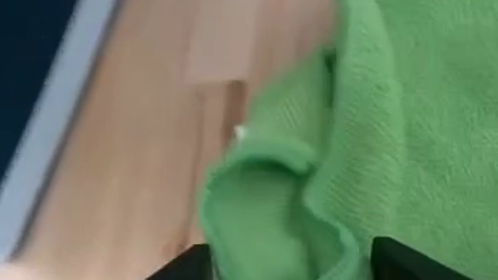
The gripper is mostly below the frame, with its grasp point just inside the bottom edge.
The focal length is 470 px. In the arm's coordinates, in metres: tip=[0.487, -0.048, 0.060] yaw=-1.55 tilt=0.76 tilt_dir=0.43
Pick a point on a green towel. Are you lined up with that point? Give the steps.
Green towel: at (481, 133)
Spot straight below the gripper: (300, 272)
Gap right in the picture ≈ 0.050 m
Gap up in the picture ≈ 0.042 m
Picture right, in the arm's axes = (cos(yaw), sin(yaw)) = (cos(-1.55), sin(-1.55)) = (0.021, -1.000)
Picture up, in the arm's axes = (-sin(yaw), cos(yaw)) = (1.000, 0.021)
Move = gap right · picture right + gap up · picture up = 0.050 · (0.021, -1.000) + 0.042 · (1.000, 0.021) = (0.043, -0.049) m
Target = tip + move = (0.487, -0.048) + (0.043, -0.049) = (0.530, -0.097) m
Distance to move = √(0.043² + (-0.049)²) = 0.065 m
Lined up (within 0.02 m)? 0.065 ≥ 0.02, so no
